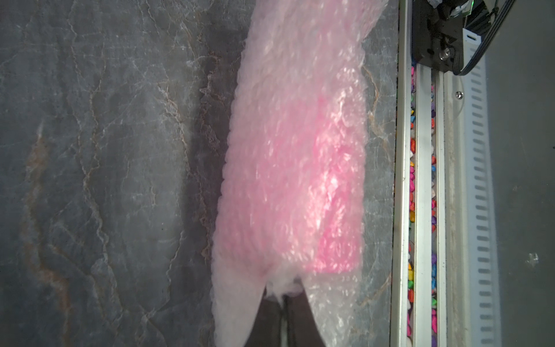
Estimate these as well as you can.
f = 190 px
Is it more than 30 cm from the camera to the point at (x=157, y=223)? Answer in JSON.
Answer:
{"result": false}
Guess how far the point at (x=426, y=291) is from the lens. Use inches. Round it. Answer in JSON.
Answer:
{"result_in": 8}
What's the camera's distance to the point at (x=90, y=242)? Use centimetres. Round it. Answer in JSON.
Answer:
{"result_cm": 14}
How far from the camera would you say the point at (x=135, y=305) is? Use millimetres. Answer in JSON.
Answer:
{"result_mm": 137}
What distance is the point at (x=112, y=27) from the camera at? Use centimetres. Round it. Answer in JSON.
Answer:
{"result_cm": 16}
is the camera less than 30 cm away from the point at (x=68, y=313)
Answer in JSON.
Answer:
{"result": true}
